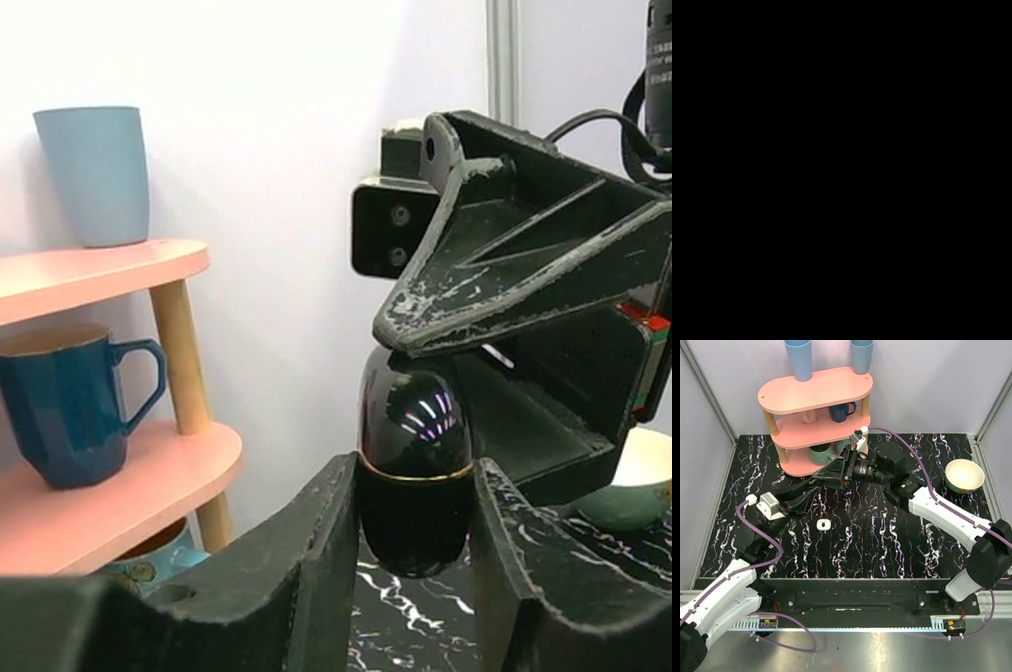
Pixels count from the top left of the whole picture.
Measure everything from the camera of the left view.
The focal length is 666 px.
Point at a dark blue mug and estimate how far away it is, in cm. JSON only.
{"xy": [67, 404], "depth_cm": 46.7}
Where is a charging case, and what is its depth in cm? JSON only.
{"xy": [416, 461], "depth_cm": 12.3}
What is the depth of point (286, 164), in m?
0.713
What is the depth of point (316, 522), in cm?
10.2
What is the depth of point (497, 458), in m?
0.183
